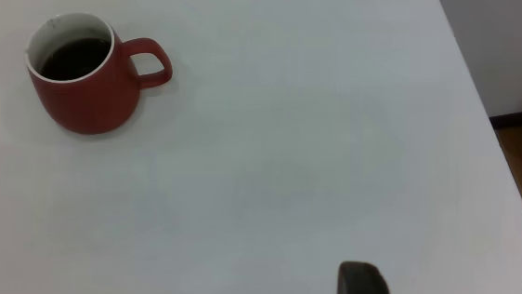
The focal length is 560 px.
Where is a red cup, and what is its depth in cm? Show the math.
Location: (94, 103)
Opposite edges: (49, 20), (133, 110)
Size in the image = sqrt((133 - 49)^2 + (110 - 20)^2) = 123 px
Actual size ≈ 10.6 cm
Distance from the camera = focal length * actual size / size in the image = 560 * 10.6 / 123 = 48.3 cm
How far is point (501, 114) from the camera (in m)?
1.179
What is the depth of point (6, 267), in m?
0.437
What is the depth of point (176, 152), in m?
0.481
